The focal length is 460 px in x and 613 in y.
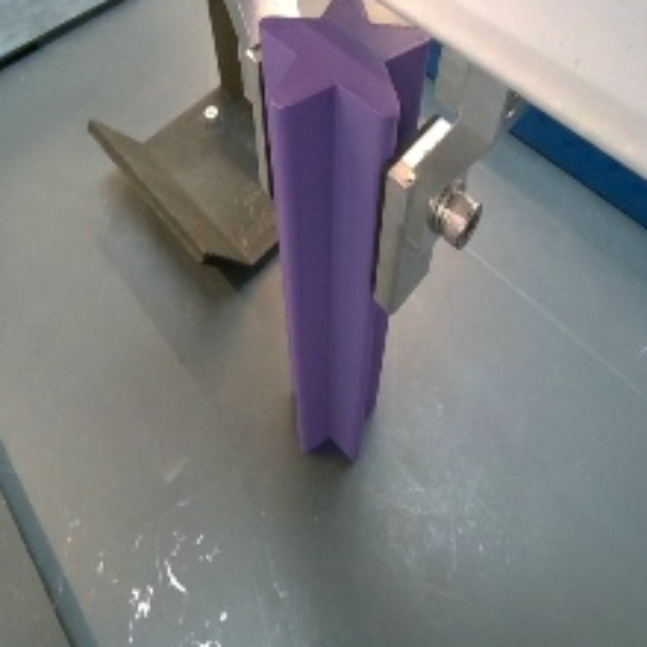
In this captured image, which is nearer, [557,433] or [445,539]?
[445,539]

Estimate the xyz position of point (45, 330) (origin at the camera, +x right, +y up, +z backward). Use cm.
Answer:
(-15.8, -0.3, -25.7)

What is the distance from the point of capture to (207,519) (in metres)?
0.211

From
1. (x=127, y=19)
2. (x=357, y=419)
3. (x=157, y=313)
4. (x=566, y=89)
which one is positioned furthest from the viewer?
(x=127, y=19)

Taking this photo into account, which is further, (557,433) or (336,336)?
(557,433)

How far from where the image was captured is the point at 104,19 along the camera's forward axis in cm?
39.6

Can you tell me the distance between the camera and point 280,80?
4.25 inches

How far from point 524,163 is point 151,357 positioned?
25.5 centimetres

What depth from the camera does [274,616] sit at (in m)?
0.194

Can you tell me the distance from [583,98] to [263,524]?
0.181 m

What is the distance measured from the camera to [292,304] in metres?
0.149

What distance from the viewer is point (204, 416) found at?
233mm

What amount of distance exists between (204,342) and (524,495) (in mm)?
171

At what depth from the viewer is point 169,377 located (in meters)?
0.242

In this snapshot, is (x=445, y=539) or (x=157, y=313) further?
(x=157, y=313)

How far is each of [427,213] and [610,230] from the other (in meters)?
0.227

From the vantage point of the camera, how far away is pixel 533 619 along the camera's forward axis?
0.191 m

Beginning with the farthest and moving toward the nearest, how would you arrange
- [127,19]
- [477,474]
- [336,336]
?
[127,19] → [477,474] → [336,336]

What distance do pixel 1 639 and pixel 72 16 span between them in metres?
0.373

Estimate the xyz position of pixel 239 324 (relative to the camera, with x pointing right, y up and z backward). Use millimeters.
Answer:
(-47, -1, -256)

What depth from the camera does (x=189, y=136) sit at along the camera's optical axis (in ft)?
1.032

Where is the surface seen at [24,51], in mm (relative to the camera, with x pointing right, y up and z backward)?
(-250, 171, -374)

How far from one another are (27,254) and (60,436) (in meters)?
0.105
